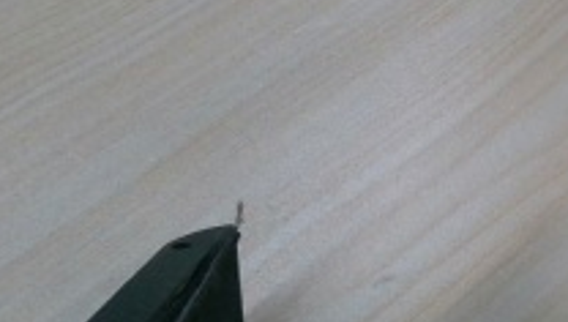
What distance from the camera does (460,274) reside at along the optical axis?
0.382 ft

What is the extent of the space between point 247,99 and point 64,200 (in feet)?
0.142

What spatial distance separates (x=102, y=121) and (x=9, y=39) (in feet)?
0.104

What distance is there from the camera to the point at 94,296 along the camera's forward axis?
4.76 inches

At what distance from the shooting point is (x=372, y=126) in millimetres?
134

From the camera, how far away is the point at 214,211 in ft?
0.418

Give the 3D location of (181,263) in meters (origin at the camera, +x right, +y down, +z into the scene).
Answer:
(-0.013, 0.014, 0.082)

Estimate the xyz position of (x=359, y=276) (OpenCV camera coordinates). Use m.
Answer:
(0.015, 0.023, 0.118)

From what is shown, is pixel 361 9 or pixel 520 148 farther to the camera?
pixel 361 9

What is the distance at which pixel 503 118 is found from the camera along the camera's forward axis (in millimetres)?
133

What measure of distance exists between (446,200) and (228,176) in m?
0.047

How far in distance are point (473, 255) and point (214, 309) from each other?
6.0 centimetres

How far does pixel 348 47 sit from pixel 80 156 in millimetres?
64

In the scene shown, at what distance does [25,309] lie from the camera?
0.121 meters

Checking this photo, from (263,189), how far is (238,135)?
0.047 ft

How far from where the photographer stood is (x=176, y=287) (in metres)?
0.076

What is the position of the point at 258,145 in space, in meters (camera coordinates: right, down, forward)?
(-0.005, -0.003, 0.134)

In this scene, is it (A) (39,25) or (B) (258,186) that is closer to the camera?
(B) (258,186)

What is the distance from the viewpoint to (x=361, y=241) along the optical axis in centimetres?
12.2

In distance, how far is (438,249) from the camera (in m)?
0.119
